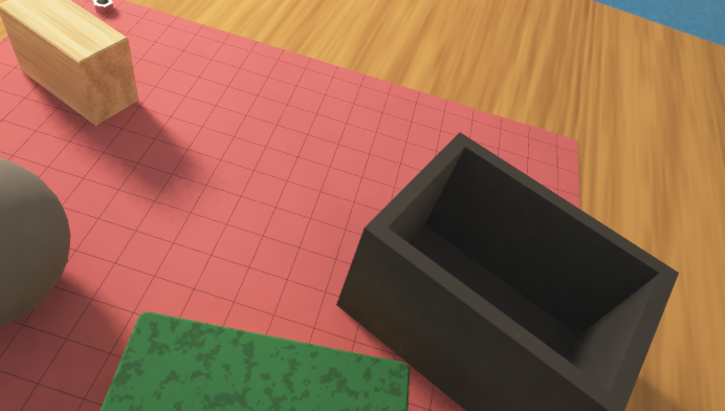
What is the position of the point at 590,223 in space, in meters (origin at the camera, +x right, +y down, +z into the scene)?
(0.082, 0.007, 0.194)

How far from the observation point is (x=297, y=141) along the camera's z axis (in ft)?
0.875

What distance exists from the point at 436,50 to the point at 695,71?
19.5cm

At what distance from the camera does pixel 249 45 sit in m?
0.305

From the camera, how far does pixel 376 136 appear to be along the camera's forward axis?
28.0 centimetres

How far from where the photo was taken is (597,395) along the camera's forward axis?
154 mm

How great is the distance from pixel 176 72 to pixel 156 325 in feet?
0.526

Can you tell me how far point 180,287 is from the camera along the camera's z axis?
207 mm

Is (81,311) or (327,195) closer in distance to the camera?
(81,311)

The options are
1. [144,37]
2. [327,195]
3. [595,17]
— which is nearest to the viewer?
[327,195]

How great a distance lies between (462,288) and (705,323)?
155 mm

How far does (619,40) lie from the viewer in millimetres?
391

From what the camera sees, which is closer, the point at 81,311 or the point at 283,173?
the point at 81,311

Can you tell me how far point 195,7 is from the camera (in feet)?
1.039

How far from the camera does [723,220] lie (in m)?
0.295

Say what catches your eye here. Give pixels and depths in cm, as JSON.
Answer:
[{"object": "nut", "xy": [103, 4], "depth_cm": 29.3}, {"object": "sponge", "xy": [249, 390], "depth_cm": 16.2}, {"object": "bin", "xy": [524, 277], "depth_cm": 22.8}, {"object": "block", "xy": [70, 52], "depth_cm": 21.8}]

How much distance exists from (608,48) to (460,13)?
10.9 centimetres

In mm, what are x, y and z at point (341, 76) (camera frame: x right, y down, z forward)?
(-13, -75, 304)
